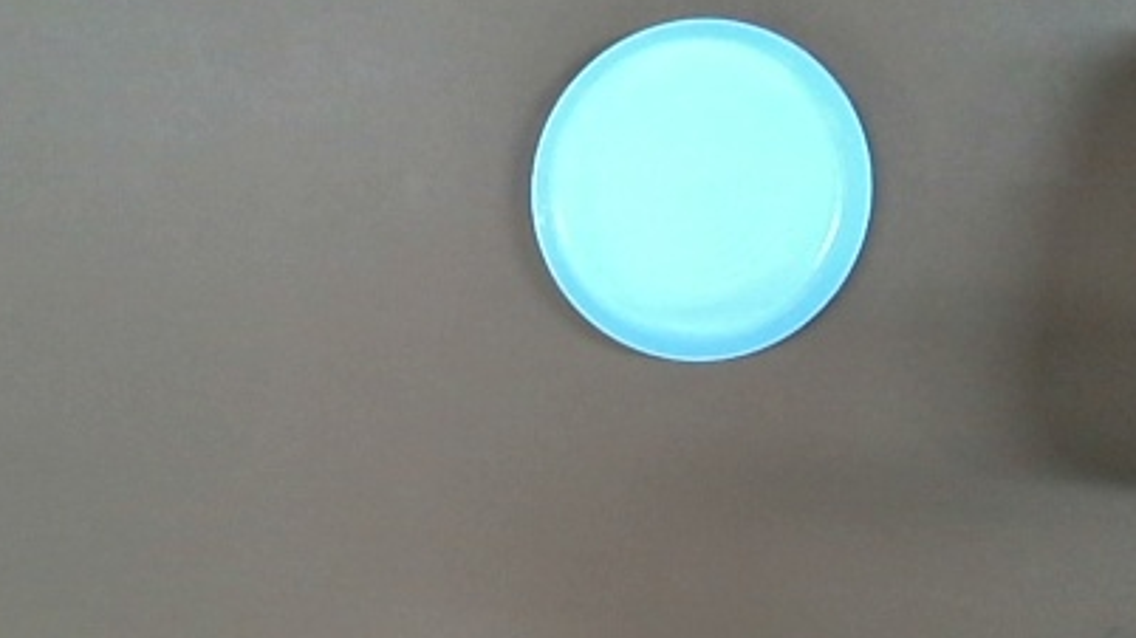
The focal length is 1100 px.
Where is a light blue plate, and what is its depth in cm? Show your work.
Pixel: (705, 156)
Edges: (532, 190), (871, 190)
Apparent size = 871 - 532 = 339 px
Real size ~ 18.6 cm
Distance from the camera = focal length * real size / apparent size = 1100 * 18.6 / 339 = 60.4 cm
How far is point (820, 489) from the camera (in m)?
0.651
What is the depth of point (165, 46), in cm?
61.4
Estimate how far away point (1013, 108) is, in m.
0.605
